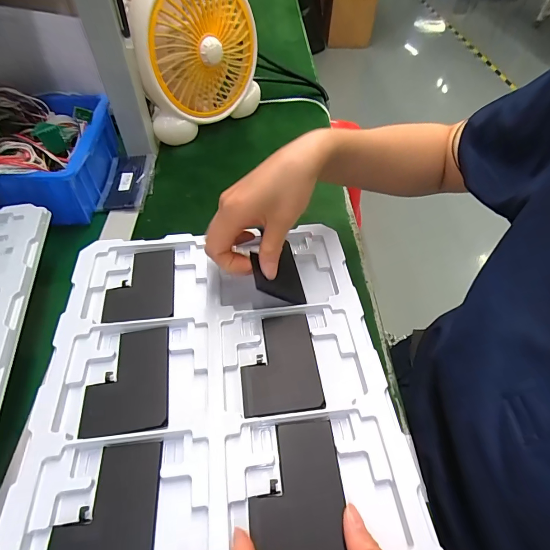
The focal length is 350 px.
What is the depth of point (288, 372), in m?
0.307
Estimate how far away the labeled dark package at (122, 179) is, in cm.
51.1
